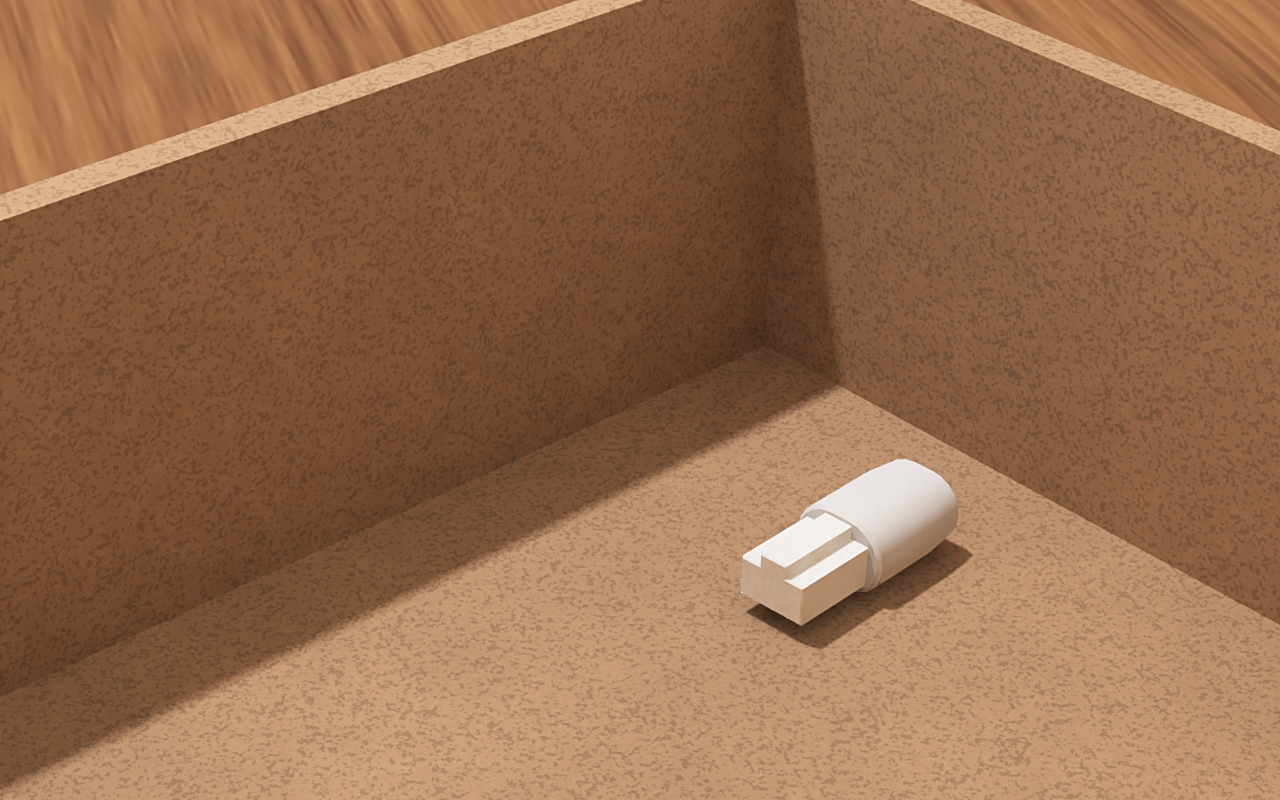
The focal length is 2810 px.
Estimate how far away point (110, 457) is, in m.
0.386
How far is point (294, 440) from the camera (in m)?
0.410
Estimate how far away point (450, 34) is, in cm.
59.5
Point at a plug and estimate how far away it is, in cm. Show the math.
Position in the image: (851, 540)
Opposite edges: (821, 499), (874, 587)
Size in the image = √((874 − 821)² + (587 − 499)²) = 103 px
True size ≈ 1.5 cm
Distance from the camera = focal length × true size ÷ size in the image = 2810 × 1.5 ÷ 103 = 40.9 cm
